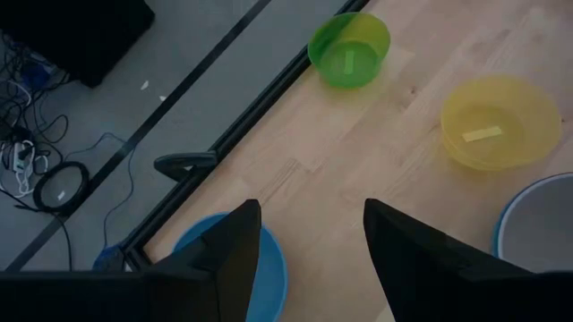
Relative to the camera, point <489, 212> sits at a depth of 339 millimetres.
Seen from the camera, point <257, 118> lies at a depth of 459 millimetres.
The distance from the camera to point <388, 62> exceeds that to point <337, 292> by 97 millimetres.
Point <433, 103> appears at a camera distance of 403 millimetres.
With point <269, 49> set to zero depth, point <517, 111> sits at -1116 millimetres.
